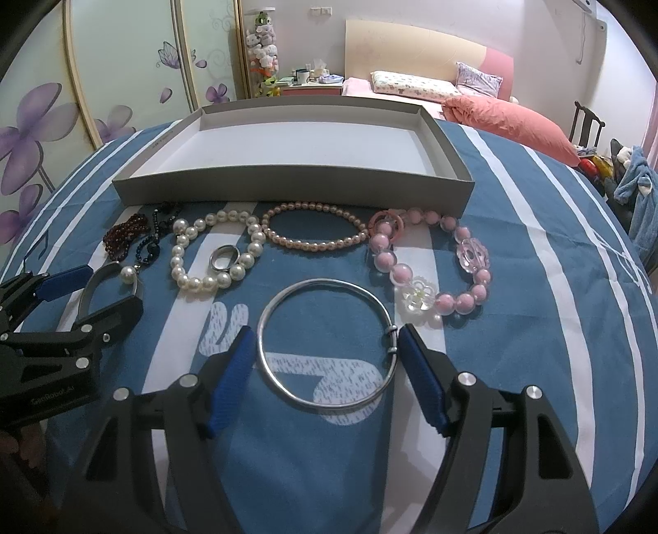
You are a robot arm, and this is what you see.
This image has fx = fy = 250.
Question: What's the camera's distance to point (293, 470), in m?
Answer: Close to 0.085 metres.

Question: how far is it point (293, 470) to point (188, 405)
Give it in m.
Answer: About 0.061 metres.

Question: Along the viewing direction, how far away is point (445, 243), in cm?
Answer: It's roughly 16.4 centimetres from the lens.

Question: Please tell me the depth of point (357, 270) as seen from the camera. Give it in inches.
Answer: It's 5.9 inches away.

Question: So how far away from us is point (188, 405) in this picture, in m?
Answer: Roughly 0.058 metres from the viewpoint.

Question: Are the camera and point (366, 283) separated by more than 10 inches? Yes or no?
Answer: No

